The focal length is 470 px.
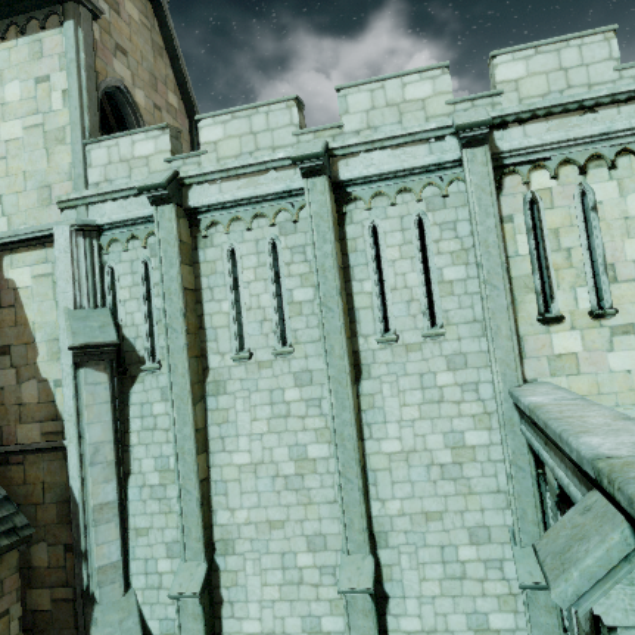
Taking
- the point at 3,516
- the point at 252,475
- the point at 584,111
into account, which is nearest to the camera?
the point at 584,111

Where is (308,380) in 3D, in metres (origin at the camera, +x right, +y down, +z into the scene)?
(-0.14, 1.33, 10.00)

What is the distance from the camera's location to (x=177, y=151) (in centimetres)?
1130

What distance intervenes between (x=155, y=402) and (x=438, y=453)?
6277mm

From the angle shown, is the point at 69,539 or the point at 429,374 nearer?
the point at 429,374

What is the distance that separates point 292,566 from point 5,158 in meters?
11.6

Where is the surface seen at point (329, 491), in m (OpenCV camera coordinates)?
(0.28, 3.50, 9.59)

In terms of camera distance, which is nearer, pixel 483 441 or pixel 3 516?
pixel 483 441

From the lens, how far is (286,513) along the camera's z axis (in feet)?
32.1

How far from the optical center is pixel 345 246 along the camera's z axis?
994 cm

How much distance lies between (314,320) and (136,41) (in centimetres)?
1089

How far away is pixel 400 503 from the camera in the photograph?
917cm

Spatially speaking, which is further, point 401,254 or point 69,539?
point 69,539

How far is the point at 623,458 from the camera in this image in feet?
10.5

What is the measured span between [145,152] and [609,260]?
10.2 metres

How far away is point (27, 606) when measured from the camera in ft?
37.5

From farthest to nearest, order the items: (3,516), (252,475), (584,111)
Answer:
(3,516)
(252,475)
(584,111)

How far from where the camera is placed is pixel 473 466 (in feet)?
29.0

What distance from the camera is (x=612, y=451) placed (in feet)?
11.2

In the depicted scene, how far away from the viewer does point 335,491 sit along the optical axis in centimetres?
956

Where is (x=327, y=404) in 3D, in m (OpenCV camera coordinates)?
(0.25, 1.80, 9.83)

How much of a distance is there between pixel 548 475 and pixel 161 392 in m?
8.15

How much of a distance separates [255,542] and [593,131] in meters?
10.5
